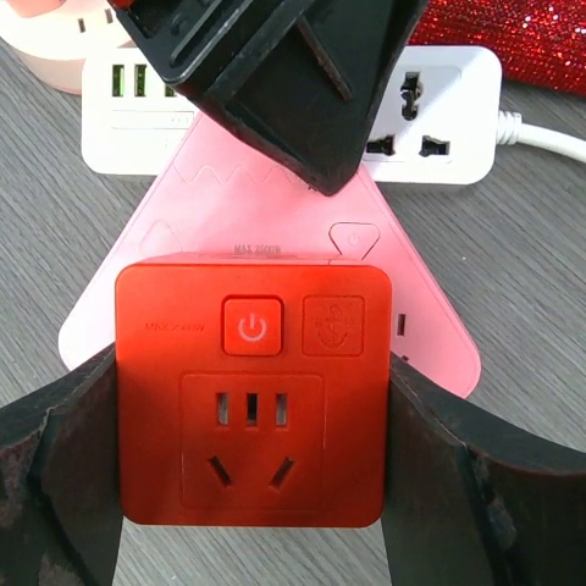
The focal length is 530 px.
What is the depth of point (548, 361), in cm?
20.3
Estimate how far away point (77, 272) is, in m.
0.236
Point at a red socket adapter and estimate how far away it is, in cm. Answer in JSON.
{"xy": [252, 391], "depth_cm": 11.4}
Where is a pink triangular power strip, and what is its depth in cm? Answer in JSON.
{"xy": [221, 214], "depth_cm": 17.6}
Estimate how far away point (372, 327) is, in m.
0.113
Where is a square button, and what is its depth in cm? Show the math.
Pixel: (252, 326)
Opposite edges: (222, 327), (281, 327)
Size in the image = 281 - 222 = 59 px
Real size: about 1.2 cm
Distance from the camera = focal length * real size / size in the image = 530 * 1.2 / 59 = 10.8 cm
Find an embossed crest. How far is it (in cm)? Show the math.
Pixel: (332, 325)
Opposite edges: (303, 325), (363, 325)
Size in the image = 363 - 303 = 60 px
Real size: about 1.3 cm
Distance from the camera = focal length * real size / size in the image = 530 * 1.3 / 60 = 11.5 cm
